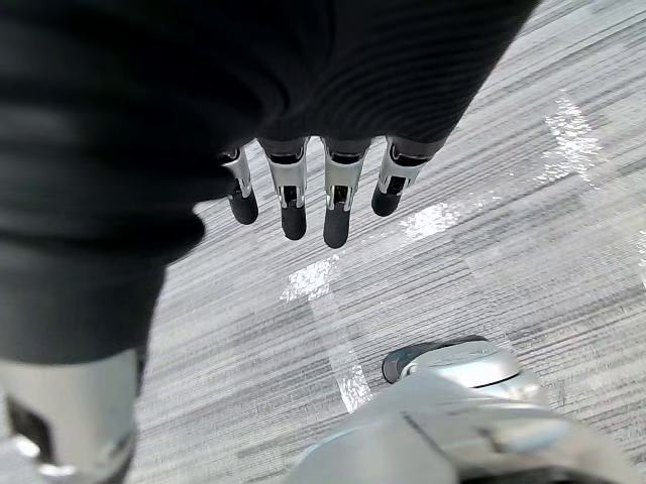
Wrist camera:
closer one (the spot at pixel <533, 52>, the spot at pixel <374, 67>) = spot at pixel <374, 67>
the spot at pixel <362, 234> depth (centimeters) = 59.9
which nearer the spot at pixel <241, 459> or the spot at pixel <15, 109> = spot at pixel <15, 109>
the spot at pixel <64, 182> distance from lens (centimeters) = 6.0
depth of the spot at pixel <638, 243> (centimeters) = 45.0
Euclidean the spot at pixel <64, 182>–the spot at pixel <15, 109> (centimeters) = 1.4
